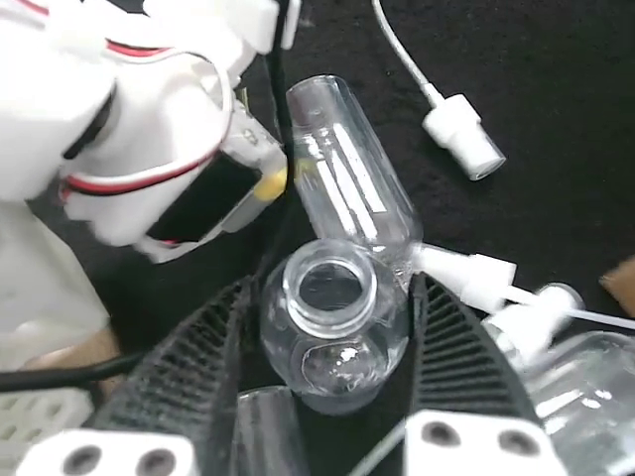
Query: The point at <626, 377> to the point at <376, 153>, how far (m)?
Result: That's roughly 0.146 m.
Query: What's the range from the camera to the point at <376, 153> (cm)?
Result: I'd estimate 21.0 cm.
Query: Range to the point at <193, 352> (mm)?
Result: Maybe 103 mm.
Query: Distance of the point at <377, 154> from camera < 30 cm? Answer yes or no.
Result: yes
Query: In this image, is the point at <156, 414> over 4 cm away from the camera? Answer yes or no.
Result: yes
